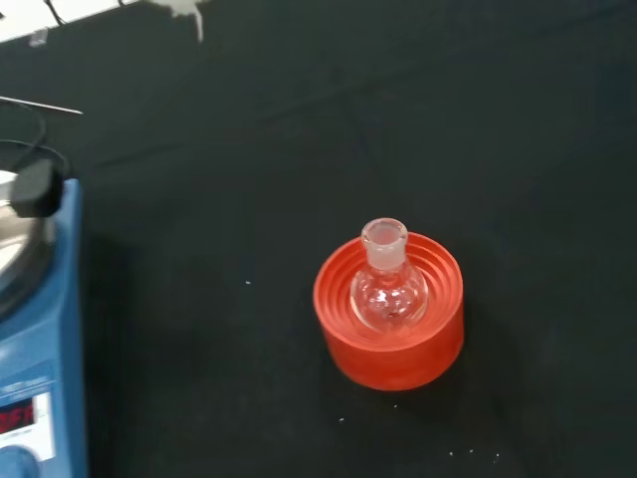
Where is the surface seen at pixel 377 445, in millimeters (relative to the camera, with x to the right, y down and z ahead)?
(34, 124, 368)

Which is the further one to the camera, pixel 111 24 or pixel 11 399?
pixel 111 24

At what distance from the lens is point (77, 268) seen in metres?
0.449

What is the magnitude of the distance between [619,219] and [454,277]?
0.155 meters

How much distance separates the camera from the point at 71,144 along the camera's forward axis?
638 mm

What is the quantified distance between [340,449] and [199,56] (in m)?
0.508

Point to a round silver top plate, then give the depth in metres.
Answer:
(10, 238), 0.419 metres

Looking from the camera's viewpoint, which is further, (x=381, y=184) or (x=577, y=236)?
(x=381, y=184)

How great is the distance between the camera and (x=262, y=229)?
50.8cm

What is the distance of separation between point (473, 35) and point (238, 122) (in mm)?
263

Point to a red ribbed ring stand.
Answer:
(389, 334)

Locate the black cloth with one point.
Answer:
(298,119)

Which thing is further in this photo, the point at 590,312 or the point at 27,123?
the point at 27,123

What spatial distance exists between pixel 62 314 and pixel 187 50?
0.420m

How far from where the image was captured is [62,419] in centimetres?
37.0

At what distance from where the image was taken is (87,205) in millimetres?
568

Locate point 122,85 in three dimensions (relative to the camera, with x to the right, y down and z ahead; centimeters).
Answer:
(-22.6, -17.7, 69.9)

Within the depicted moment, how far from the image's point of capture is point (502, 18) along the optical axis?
653mm

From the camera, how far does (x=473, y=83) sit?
58.8 cm

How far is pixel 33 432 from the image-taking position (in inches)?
14.51
